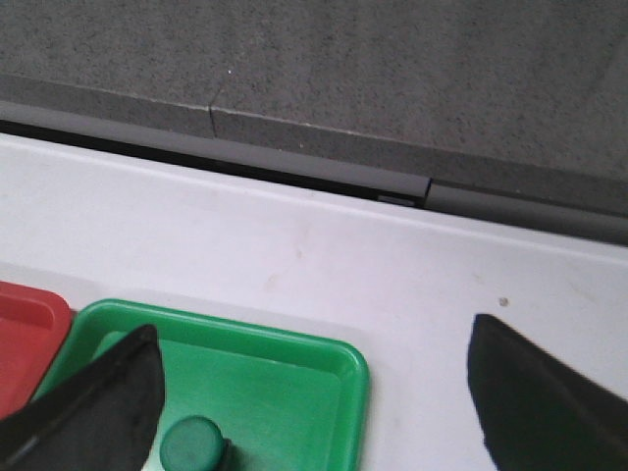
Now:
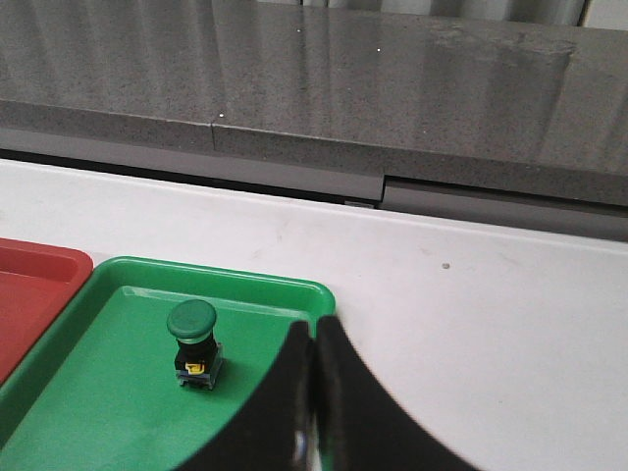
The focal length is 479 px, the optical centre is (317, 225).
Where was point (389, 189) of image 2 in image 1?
[435, 188]
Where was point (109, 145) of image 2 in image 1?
[83, 119]
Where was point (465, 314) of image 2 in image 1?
hidden
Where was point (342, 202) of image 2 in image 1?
[376, 198]
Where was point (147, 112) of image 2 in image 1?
[126, 83]
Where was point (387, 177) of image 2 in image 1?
[436, 180]
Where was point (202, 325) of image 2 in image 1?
[204, 460]
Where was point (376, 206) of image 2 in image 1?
[417, 204]
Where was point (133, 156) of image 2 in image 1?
[115, 133]
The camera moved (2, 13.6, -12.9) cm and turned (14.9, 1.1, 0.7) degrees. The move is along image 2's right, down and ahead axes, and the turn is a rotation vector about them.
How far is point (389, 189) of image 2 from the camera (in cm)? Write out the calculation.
In image 1: (435, 188)
Lens distortion: small
Corrected for the turn = (435, 188) rotated by (-14.9, -1.1, -0.7) degrees = (427, 312)
Shift in y = 312 − 189 = 123 px
Pixels from centre = 312 − 225 = 87 px
Depth = (focal length × move down − pixels from centre × move ahead) / shift = (479 × 13.6 − 87 × (-12.9)) / 123 = (6514.4 − (-1122.3)) / 123 = 7636.7 / 123 = 62.1 cm
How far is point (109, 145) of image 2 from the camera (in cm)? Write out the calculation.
In image 1: (83, 119)
Lens distortion: small
Corrected for the turn = (83, 119) rotated by (-14.9, -1.1, -0.7) degrees = (76, 248)
Shift in y = 248 − 145 = 103 px
Pixels from centre = 248 − 225 = 23 px
Depth = (focal length × move down − pixels from centre × move ahead) / shift = (479 × 13.6 − 23 × (-12.9)) / 103 = (6514.4 − (-296.7)) / 103 = 6811.1 / 103 = 66.1 cm
